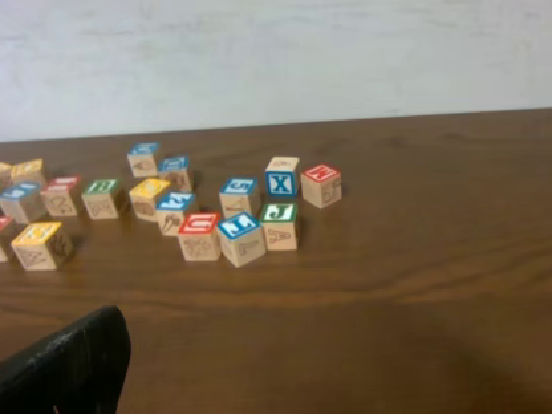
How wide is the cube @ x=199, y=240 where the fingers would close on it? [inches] 1.3 in
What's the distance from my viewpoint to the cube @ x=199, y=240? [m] 0.362 m
